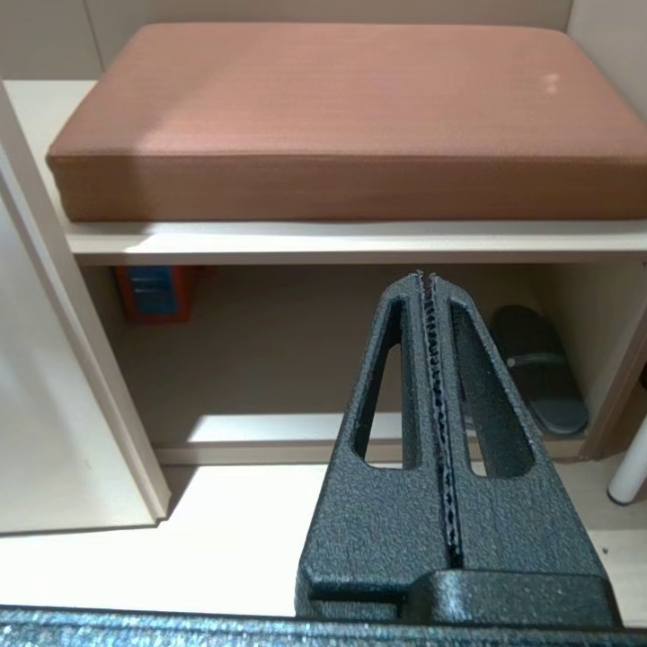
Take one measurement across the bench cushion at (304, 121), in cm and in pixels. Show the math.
Actual size ≈ 66.6 cm
Edges: (67, 122), (641, 120)
Size in pixels = √((641 - 67)² + (122 - 120)²) = 574 px
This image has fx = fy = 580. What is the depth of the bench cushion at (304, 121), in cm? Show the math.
Depth = focal length × actual size / size in pixels = 580 × 66.6 / 574 = 67.3 cm
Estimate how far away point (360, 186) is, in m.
0.651
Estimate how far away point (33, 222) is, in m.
0.512
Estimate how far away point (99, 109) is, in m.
0.677
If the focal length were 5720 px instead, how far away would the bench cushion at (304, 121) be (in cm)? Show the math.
Depth = focal length × actual size / size in pixels = 5720 × 66.6 / 574 = 663.7 cm
